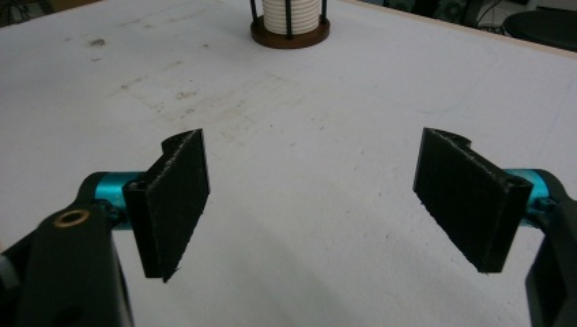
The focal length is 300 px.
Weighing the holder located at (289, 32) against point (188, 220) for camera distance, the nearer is point (188, 220).
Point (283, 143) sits 246 mm from the camera.
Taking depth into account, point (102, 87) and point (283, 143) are 223 mm apart.
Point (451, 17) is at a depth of 1539 mm.
